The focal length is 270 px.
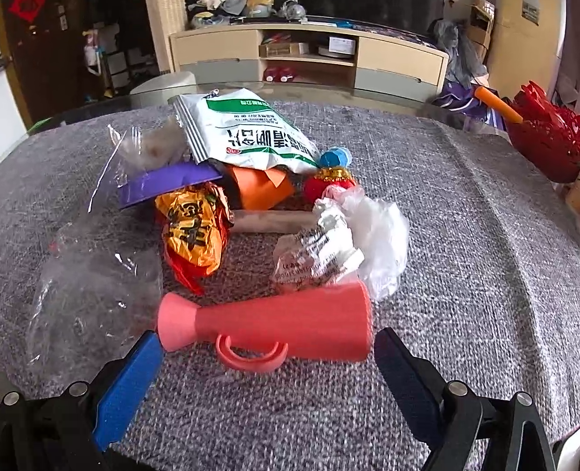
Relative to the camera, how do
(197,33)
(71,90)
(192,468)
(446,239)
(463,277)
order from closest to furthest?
(192,468) < (463,277) < (446,239) < (197,33) < (71,90)

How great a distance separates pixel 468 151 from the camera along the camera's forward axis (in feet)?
0.928

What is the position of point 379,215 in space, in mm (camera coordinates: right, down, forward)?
(47, -11, 137)

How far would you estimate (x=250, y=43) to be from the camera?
115.9cm

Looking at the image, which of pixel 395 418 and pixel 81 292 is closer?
pixel 395 418

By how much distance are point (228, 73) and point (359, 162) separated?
1379 mm

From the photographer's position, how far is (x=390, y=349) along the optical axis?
93 millimetres

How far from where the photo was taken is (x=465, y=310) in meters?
0.137

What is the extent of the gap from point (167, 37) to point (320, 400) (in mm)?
1662

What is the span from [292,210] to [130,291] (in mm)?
118

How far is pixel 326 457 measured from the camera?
86mm

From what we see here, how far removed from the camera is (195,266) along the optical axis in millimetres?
113

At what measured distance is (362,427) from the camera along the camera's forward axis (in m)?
0.095

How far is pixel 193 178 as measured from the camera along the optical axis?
0.141 metres

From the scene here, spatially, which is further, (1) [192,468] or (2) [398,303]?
(2) [398,303]

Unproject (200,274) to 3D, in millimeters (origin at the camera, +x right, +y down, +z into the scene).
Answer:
(-40, 17, 116)

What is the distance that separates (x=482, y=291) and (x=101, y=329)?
0.238 meters

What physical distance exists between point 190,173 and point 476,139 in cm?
39.6

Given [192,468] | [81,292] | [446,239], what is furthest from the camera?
[446,239]

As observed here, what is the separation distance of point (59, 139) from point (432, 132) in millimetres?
570

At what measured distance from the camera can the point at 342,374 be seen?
11.4 cm

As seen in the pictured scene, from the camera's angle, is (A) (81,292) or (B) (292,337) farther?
(A) (81,292)

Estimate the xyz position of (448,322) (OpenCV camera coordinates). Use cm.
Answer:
(9.3, 4.8, 13.2)
